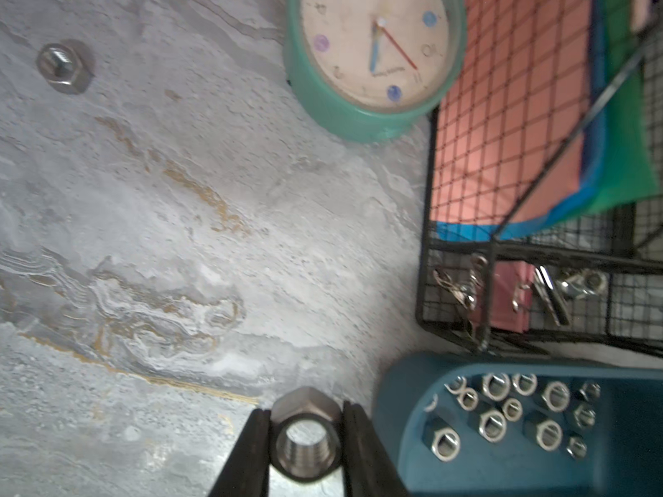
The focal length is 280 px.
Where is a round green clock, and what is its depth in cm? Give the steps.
Location: (372, 56)
Opposite edges: (286, 70), (460, 70)
Span in the image = 460 - 286 = 174 px
True span ~ 11.9 cm
Distance = focal length * true span / span in the image = 280 * 11.9 / 174 = 19.1 cm
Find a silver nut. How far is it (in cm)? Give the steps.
Location: (63, 70)
Opposite edges: (48, 82), (78, 56)
Span in the image = sqrt((78 - 48)**2 + (82 - 56)**2) = 40 px
True span ~ 2.4 cm
Distance = focal length * true span / span in the image = 280 * 2.4 / 40 = 16.8 cm
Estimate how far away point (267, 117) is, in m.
0.207
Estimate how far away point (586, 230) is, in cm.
24.9
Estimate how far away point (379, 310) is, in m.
0.221
